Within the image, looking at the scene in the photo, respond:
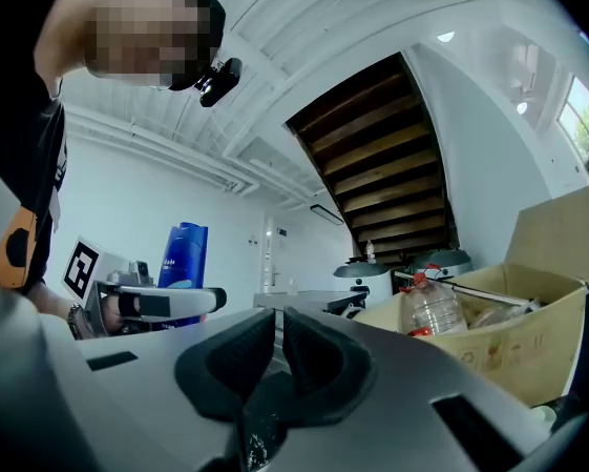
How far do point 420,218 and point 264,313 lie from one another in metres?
2.257

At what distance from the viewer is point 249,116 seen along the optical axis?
1366 mm

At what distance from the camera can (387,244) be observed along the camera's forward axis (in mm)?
2103

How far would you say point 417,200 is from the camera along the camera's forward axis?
1569mm

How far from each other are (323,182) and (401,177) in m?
0.868

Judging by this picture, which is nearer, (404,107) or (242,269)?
(404,107)

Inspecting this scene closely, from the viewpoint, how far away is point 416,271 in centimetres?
111.3

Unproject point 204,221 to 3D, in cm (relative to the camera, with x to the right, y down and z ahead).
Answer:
(-123.9, -19.6, 197.1)

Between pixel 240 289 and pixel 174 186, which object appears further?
pixel 240 289

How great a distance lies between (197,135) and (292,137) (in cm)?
120.5

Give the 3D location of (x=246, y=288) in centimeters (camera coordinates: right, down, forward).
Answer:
(-72.3, 80.3, 227.5)

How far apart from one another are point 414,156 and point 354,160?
0.611m

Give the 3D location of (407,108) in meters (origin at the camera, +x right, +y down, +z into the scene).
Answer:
(0.975, -1.043, 0.950)

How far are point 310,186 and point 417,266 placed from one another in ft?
7.034

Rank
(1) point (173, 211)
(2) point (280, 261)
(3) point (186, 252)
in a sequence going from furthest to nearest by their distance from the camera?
(2) point (280, 261) → (1) point (173, 211) → (3) point (186, 252)

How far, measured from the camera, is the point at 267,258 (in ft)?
8.555

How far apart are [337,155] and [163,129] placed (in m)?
2.136

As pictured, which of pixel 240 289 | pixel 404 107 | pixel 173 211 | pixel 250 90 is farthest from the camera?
pixel 240 289

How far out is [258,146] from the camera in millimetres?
1866

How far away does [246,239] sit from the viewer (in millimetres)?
2422

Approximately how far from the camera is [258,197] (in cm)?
273.0

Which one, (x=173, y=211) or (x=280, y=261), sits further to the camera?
(x=280, y=261)

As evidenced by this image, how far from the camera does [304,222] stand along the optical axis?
346.5cm
